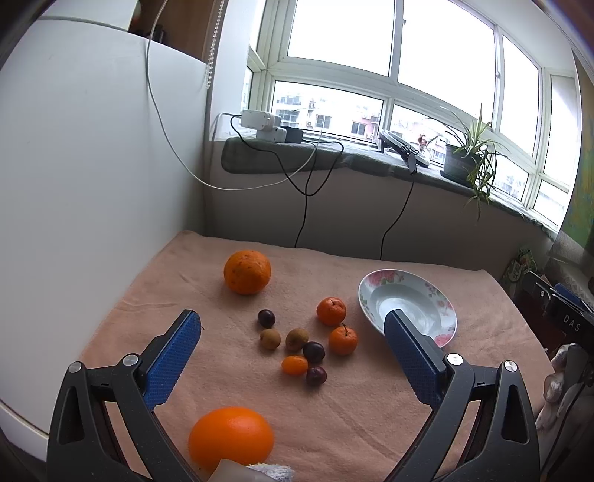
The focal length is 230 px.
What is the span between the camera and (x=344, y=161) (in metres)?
0.503

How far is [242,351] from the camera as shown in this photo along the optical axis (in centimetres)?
25.3

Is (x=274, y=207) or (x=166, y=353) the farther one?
(x=274, y=207)

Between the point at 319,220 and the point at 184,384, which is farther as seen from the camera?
the point at 319,220

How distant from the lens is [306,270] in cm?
40.8

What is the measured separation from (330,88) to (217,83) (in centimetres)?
86.6

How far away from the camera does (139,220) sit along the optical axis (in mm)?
306

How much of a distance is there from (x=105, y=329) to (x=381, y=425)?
1.175ft

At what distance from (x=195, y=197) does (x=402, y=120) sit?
1.242 metres

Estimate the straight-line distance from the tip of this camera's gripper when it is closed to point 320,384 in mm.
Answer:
150

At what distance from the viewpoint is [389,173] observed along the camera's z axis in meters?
0.512

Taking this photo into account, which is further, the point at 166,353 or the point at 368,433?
the point at 368,433

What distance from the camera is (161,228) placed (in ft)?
1.251

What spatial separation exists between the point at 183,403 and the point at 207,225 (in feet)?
1.674

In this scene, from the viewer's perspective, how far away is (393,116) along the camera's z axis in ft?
3.596

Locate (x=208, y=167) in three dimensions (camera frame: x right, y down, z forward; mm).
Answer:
(-215, -205, 533)

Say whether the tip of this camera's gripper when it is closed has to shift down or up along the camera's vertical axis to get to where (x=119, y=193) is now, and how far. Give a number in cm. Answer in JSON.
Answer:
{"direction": "up", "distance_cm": 10.9}

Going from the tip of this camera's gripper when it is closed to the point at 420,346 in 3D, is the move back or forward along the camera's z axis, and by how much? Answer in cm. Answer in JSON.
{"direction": "back", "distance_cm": 5.7}

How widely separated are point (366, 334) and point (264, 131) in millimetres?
518

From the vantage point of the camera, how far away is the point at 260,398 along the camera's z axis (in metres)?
0.202

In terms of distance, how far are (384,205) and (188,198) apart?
0.487 meters

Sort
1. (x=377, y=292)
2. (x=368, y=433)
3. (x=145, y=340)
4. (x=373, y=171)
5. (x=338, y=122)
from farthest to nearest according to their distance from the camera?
(x=338, y=122), (x=373, y=171), (x=377, y=292), (x=145, y=340), (x=368, y=433)

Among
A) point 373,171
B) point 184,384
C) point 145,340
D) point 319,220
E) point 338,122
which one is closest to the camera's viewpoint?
point 184,384

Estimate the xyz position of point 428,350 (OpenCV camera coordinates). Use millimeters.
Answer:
(52, 40, 70)

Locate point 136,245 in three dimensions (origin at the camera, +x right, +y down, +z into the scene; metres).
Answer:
(-0.251, -0.002, 0.305)

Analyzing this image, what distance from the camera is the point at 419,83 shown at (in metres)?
0.969

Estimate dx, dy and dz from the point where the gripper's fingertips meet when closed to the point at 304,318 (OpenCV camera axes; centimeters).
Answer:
(1.8, 6.7, 18.3)
